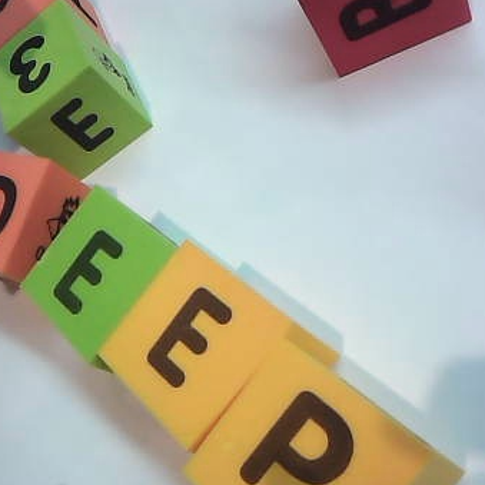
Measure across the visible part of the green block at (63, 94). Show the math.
True span ≈ 7.1 cm
Edges: (13, 37), (115, 153)
Apparent span = √((115 - 13)² + (153 - 37)²) = 154 px
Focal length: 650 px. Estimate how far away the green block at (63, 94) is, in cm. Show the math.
Distance = focal length × true span / apparent span = 650 × 7.1 / 154 = 30.0 cm
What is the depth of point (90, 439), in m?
0.273
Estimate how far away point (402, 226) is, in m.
0.232
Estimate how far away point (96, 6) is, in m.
0.365
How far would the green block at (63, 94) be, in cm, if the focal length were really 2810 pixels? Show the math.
Distance = focal length × true span / apparent span = 2810 × 7.1 / 154 = 129.6 cm
